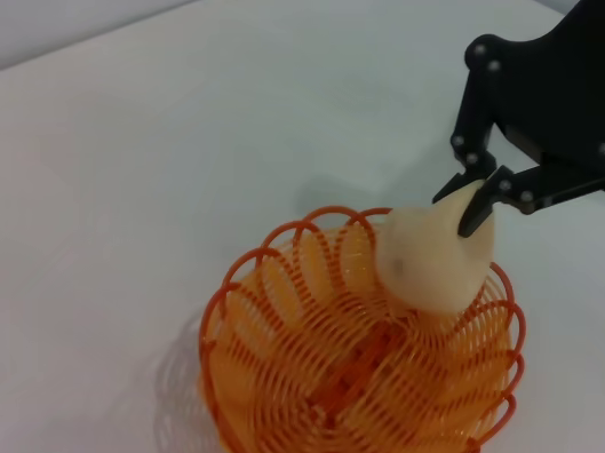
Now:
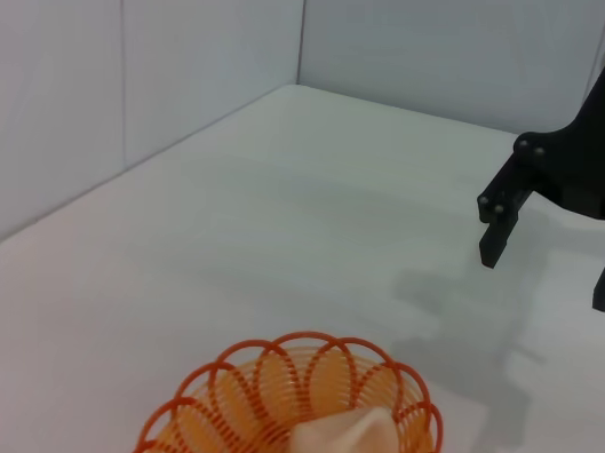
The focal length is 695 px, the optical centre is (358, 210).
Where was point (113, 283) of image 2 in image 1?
[197, 111]
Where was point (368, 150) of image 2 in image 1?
[466, 27]
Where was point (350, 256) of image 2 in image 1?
[435, 138]
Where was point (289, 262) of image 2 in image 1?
[373, 130]
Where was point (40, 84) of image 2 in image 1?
out of view
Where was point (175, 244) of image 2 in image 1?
[261, 84]
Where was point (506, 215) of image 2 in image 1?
moved
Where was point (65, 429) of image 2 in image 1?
[140, 250]
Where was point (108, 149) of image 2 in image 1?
out of view
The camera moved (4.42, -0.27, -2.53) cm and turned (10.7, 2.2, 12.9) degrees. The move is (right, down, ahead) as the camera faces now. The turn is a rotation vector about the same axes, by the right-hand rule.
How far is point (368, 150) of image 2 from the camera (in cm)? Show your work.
Same point in image 1: (466, 27)
Lens distortion: small
With the camera's turn undone = (466, 27) rotated by (-10.7, -2.2, -12.9) degrees = (408, 145)
Parallax in x = 408 - 368 = 40 px
Pixels from centre = 408 - 358 = 50 px
Depth = (focal length * move right - pixels from centre * move ahead) / parallax = (695 * 4.42 - 50 * (-2.53)) / 40 = (3071.9 - (-126.5)) / 40 = 3198.4 / 40 = 80.0 cm
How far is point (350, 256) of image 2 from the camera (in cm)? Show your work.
Same point in image 1: (435, 138)
Lens distortion: small
With the camera's turn undone = (435, 138) rotated by (-10.7, -2.2, -12.9) degrees = (405, 255)
Parallax in x = 405 - 350 = 55 px
Pixels from centre = 405 - 358 = 47 px
Depth = (focal length * move right - pixels from centre * move ahead) / parallax = (695 * 4.42 - 47 * (-2.53)) / 55 = (3071.9 - (-118.91)) / 55 = 3190.81 / 55 = 58.0 cm
